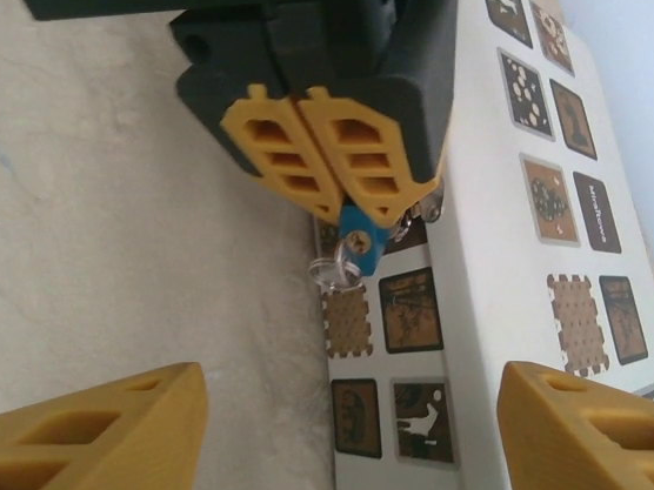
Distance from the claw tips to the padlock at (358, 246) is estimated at 5 cm.
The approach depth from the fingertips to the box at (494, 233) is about 8 cm.
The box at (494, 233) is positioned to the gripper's right.
